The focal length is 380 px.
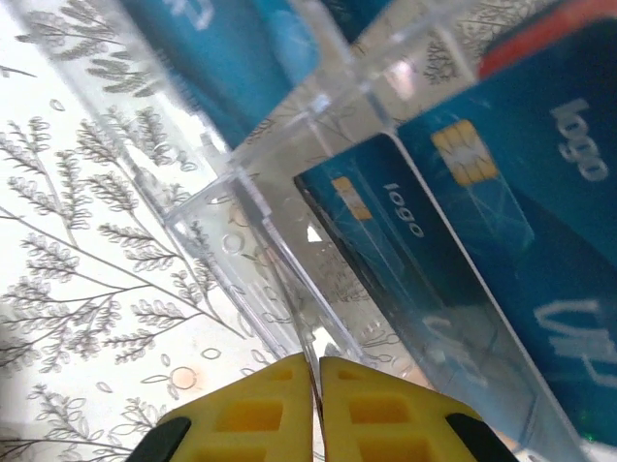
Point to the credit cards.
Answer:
(503, 221)

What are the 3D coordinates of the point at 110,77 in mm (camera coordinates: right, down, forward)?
(-64, -50, 122)

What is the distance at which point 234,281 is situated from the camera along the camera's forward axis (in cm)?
13.6

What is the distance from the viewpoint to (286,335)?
0.14m

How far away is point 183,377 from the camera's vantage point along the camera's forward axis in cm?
13.9

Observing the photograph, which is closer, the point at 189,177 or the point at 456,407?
the point at 456,407

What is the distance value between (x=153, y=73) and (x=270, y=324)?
9.5 centimetres

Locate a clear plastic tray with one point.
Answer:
[223, 206]

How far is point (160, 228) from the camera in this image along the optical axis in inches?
5.14

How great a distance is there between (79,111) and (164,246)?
0.169ft

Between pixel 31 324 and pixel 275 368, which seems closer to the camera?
pixel 275 368

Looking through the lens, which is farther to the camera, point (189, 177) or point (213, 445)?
point (189, 177)

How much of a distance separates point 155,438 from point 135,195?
0.09 meters

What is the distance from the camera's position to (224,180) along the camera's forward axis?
0.13 m

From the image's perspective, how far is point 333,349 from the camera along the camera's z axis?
5.64 inches

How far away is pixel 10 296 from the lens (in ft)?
0.42

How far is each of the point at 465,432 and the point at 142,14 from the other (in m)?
0.14

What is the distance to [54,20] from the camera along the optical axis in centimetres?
11.8

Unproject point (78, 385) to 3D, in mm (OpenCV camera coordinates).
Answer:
(-83, 56, 135)
